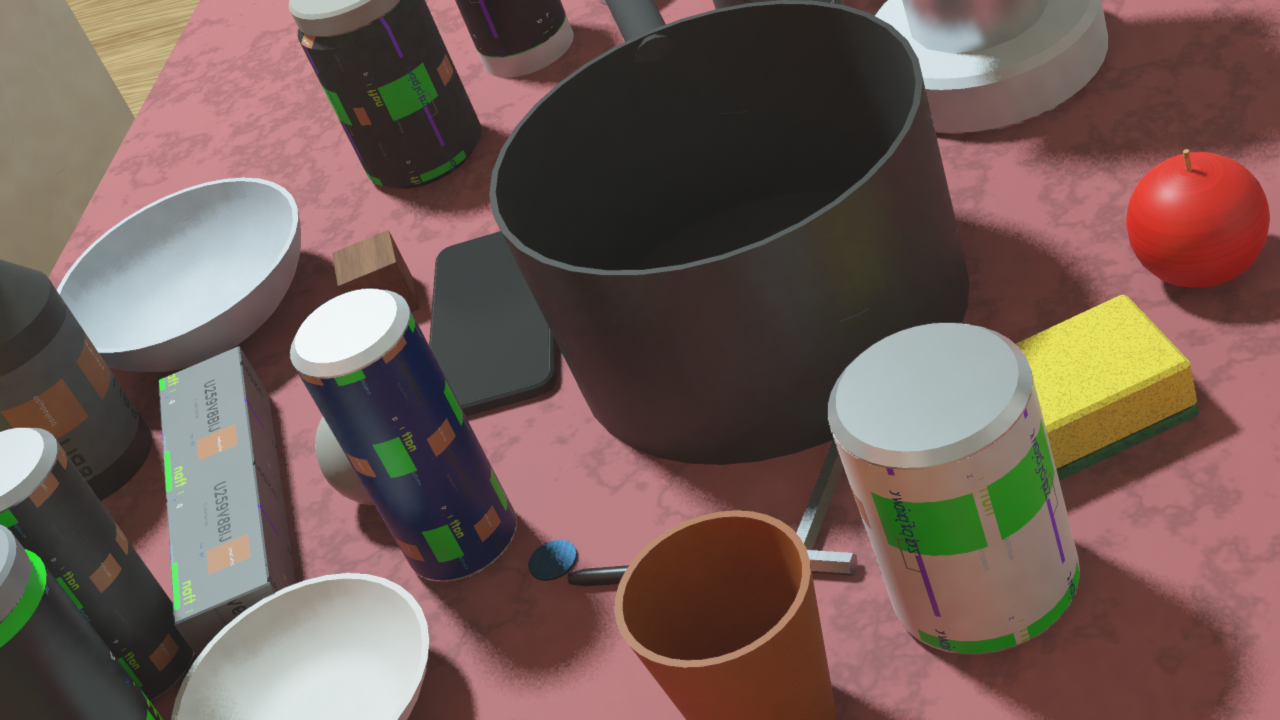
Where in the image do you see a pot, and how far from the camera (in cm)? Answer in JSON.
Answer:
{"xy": [720, 180], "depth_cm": 95.7}

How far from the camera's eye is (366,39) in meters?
1.02

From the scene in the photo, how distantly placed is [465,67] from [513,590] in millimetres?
470

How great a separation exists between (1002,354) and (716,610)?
14.9 cm

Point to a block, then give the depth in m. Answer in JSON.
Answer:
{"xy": [375, 268], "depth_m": 0.979}

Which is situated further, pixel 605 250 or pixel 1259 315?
pixel 605 250

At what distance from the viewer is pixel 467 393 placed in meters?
0.92

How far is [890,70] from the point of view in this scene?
85.9cm

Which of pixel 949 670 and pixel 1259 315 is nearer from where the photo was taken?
pixel 949 670

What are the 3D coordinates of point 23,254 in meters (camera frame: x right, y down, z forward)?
(-0.440, -0.075, 1.328)

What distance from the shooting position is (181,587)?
829 mm

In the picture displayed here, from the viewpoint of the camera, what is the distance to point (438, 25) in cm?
123.7

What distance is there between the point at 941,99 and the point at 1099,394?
249 millimetres

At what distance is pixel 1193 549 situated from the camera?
0.71 meters

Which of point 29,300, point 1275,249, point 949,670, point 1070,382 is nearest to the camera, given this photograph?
point 949,670

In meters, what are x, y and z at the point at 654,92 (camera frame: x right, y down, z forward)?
(0.007, -0.132, 0.921)

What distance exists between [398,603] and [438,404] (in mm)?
88

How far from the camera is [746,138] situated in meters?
0.94

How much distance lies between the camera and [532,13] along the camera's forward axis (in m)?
1.13
